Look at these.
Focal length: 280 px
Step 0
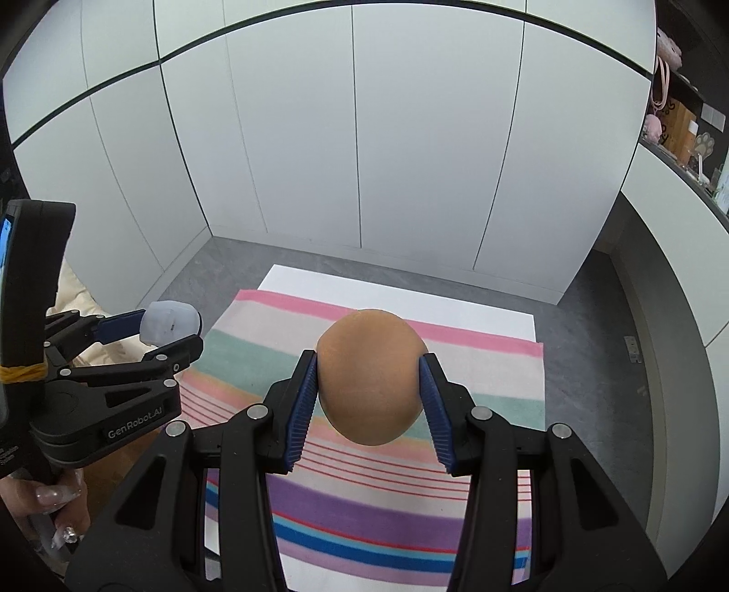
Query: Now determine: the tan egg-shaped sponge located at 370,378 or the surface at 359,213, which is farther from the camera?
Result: surface at 359,213
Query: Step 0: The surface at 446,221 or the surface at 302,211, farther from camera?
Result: surface at 302,211
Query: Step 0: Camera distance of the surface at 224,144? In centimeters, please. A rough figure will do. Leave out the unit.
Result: 96
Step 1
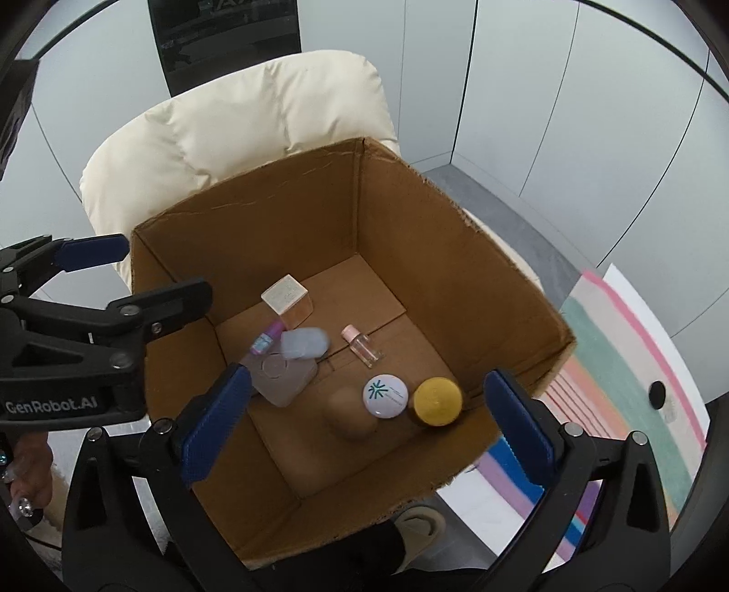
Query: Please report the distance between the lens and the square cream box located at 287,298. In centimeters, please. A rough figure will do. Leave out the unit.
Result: 35
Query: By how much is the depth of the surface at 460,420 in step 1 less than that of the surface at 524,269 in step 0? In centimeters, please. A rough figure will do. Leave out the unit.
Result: 72
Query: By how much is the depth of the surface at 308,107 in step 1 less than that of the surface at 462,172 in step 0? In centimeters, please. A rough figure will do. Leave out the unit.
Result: 44
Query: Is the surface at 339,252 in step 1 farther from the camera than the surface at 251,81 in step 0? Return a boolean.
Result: false
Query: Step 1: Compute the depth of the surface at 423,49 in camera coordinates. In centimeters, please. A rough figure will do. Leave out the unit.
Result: 74
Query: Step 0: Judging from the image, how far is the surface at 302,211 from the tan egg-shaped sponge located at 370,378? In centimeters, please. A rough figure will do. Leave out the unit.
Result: 110
